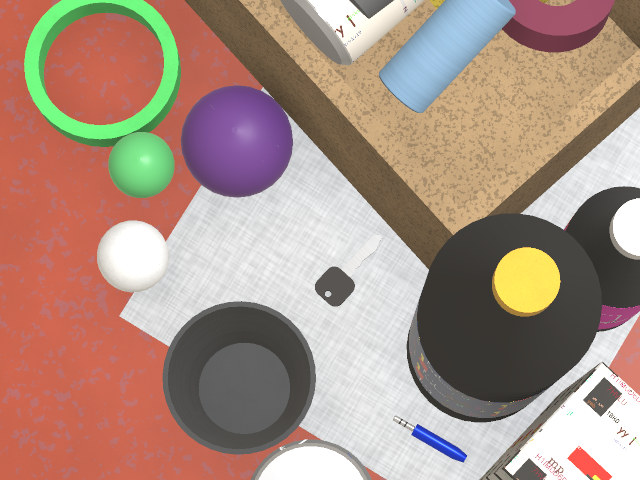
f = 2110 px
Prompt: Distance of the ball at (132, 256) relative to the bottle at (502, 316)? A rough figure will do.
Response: Approximately 1 ft

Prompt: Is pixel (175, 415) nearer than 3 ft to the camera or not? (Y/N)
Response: N

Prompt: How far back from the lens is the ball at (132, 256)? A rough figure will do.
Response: Approximately 4 ft

